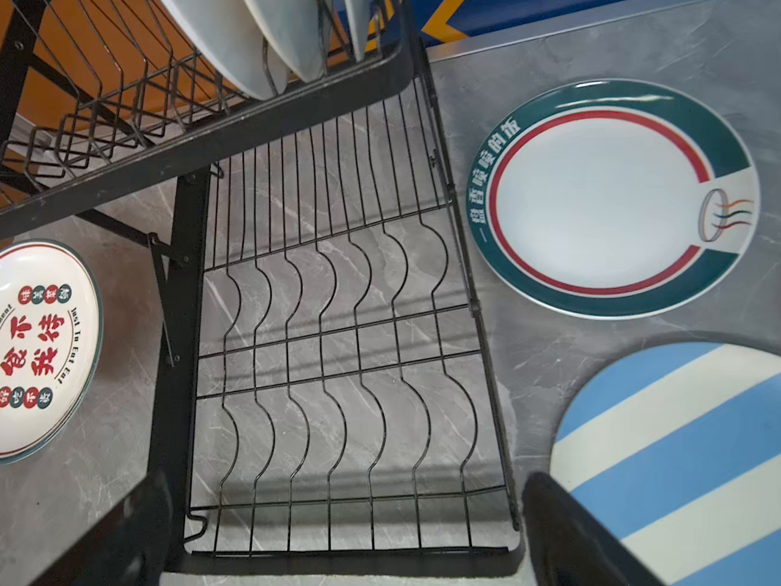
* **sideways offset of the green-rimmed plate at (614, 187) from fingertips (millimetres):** right by 228
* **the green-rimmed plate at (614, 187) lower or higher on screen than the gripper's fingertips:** higher
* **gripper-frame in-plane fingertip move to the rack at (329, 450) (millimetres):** left by 11, down by 211
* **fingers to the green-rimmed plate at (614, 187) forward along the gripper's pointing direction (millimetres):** 260
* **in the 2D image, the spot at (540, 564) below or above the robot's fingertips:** below
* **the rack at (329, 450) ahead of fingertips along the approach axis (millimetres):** 187
